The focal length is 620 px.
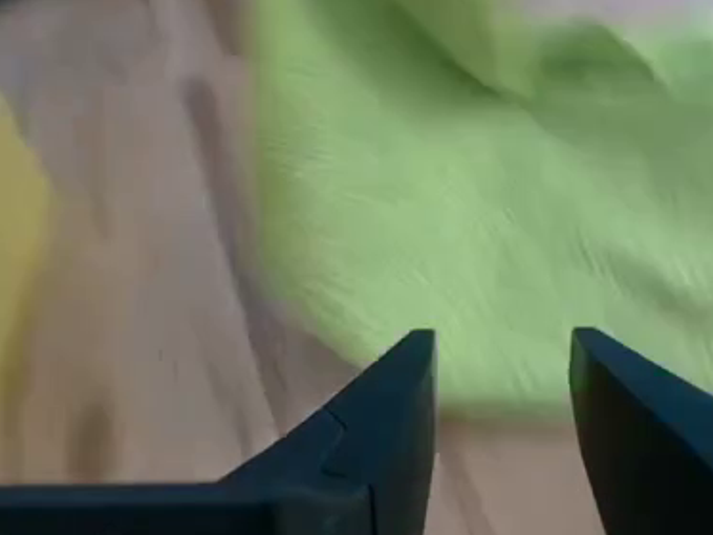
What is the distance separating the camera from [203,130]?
1.165 ft

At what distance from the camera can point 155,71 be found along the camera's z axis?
0.41 meters

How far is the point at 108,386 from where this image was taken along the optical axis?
0.853 feet

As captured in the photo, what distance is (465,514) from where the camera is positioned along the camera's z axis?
19.0 centimetres

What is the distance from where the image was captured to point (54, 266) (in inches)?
12.34

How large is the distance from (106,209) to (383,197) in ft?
0.49

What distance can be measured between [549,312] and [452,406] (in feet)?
0.16

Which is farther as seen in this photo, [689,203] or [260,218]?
[260,218]

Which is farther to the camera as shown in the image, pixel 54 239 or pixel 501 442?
pixel 54 239

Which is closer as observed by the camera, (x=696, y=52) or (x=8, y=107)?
(x=696, y=52)

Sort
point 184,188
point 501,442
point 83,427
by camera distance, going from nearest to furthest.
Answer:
point 501,442 < point 83,427 < point 184,188

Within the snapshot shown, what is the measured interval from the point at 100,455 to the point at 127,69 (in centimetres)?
27.1

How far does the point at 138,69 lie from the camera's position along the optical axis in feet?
1.37

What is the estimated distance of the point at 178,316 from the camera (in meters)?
0.27

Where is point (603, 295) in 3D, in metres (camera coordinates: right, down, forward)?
(0.092, 0.010, 0.221)

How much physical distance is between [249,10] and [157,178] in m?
0.16

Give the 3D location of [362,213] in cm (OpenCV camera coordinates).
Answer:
(0.3, -2.3, 26.5)

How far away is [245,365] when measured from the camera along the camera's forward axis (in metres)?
0.25

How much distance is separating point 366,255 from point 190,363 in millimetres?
81

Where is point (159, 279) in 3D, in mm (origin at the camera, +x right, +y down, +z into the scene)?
(-86, 5, 290)

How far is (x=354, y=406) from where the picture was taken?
75 millimetres

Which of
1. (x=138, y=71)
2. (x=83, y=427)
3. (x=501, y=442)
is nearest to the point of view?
(x=501, y=442)

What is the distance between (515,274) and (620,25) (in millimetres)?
181
